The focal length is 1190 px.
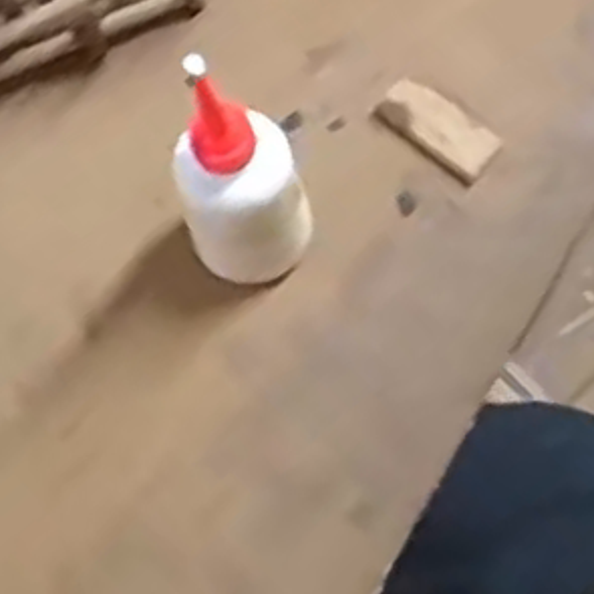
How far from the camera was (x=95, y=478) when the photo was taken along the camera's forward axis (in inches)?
23.60

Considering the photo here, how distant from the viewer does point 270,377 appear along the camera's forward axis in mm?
610

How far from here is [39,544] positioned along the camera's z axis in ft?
1.932

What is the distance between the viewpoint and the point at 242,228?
56.2cm

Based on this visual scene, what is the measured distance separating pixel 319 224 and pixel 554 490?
0.189 m

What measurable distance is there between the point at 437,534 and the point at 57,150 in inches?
11.37

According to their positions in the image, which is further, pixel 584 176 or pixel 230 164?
pixel 584 176

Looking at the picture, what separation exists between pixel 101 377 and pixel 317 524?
0.455 feet

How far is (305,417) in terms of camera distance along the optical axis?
0.601m

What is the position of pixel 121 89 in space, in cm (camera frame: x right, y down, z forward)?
(-9.7, -11.5, 66.7)

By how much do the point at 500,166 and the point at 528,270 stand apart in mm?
58

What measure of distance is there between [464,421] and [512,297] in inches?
2.86

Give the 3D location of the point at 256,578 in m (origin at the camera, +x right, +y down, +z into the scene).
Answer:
(-0.018, 0.130, 0.563)

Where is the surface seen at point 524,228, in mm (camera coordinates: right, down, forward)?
(121, -36, 628)

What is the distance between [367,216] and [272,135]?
0.321 ft

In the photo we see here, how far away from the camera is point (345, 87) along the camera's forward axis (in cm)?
65.4

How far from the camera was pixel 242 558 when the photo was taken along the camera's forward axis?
56.5 centimetres

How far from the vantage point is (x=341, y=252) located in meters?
0.623

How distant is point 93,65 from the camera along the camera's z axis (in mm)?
671

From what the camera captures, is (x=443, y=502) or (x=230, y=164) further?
(x=443, y=502)

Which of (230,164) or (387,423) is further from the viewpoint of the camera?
(387,423)
